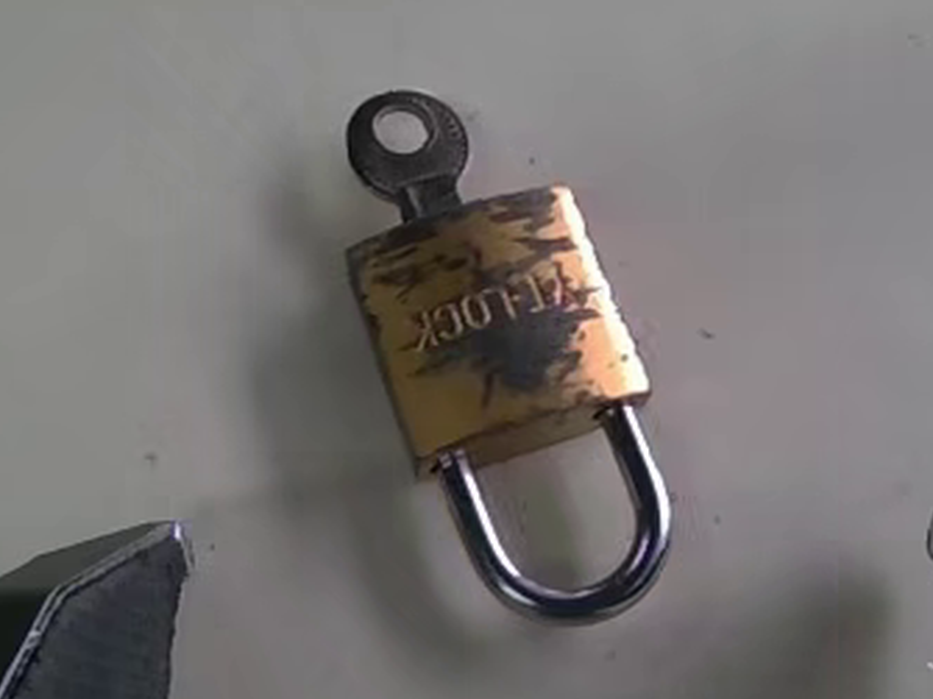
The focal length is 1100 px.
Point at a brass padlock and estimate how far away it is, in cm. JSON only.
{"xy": [502, 343], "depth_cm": 10.1}
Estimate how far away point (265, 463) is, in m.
0.11
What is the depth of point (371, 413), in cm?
11.2
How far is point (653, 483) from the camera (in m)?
0.10
